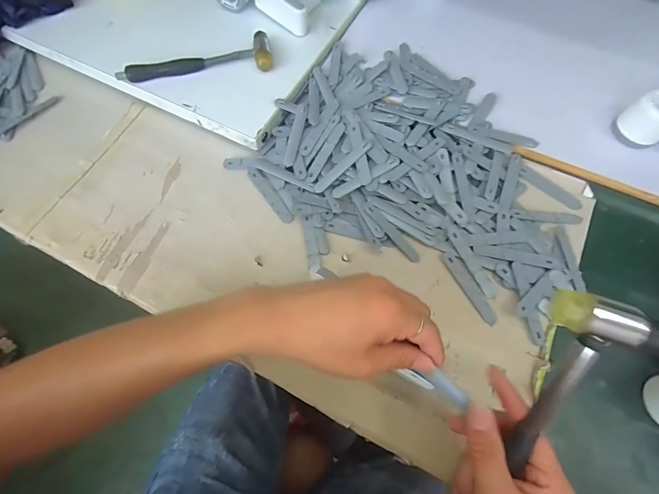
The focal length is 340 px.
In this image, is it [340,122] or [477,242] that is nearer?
[477,242]

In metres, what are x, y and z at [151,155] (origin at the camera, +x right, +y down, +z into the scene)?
(-0.248, -0.127, 0.469)

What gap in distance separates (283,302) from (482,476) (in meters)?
0.19

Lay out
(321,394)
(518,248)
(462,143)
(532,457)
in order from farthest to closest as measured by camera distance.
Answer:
1. (462,143)
2. (518,248)
3. (321,394)
4. (532,457)

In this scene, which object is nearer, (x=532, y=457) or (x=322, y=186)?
(x=532, y=457)

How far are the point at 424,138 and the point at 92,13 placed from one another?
52.6cm

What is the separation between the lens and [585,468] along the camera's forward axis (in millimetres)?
335

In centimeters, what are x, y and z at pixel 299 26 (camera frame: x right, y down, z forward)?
(-4.5, -32.8, 50.1)

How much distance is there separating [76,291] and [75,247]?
126.9cm

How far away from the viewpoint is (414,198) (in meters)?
0.43

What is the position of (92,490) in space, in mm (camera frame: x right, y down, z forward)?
(-657, 674, 933)

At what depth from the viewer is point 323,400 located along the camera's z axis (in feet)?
1.18

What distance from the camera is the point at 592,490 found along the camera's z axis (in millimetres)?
329

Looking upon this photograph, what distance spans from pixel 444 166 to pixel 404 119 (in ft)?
0.28

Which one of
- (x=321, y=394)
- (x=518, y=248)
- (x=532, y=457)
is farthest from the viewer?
(x=518, y=248)

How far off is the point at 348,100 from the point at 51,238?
0.43 m

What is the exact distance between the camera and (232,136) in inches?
17.97

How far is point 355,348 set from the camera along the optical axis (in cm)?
23.5

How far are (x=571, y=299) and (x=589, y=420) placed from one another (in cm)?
23.9

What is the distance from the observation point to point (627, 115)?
0.44 m

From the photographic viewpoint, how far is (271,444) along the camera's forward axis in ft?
1.69

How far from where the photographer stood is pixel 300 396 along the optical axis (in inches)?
14.14

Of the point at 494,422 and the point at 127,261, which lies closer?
the point at 494,422
